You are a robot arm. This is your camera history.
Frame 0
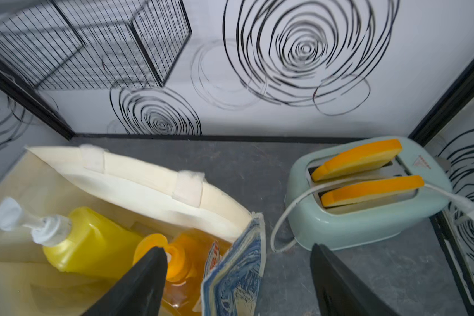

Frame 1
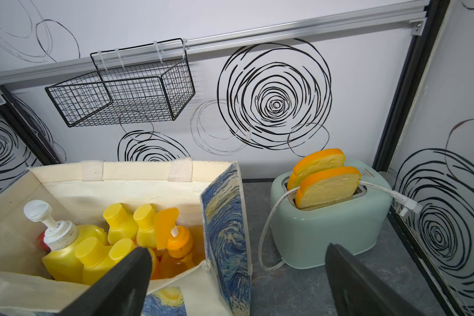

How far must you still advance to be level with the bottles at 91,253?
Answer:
About 9.9 cm.
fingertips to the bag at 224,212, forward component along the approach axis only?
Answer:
About 14.1 cm.
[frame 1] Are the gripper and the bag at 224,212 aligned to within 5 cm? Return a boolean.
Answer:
False
